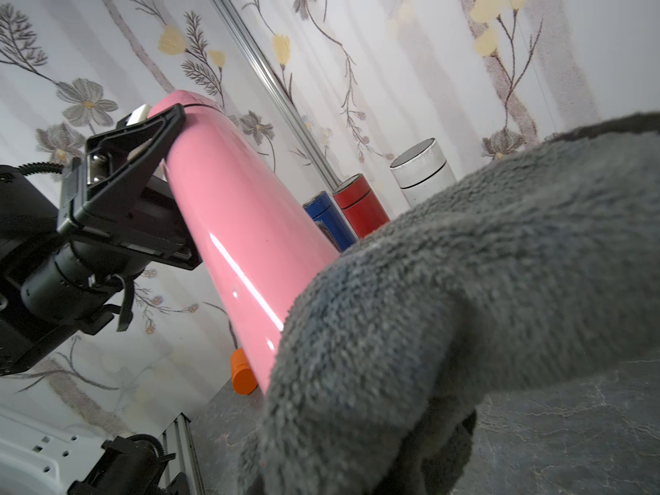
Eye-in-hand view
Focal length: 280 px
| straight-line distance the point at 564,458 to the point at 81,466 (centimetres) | 51.5 |
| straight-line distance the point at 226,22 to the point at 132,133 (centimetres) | 84.7 |
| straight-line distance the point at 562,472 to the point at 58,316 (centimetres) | 42.3 |
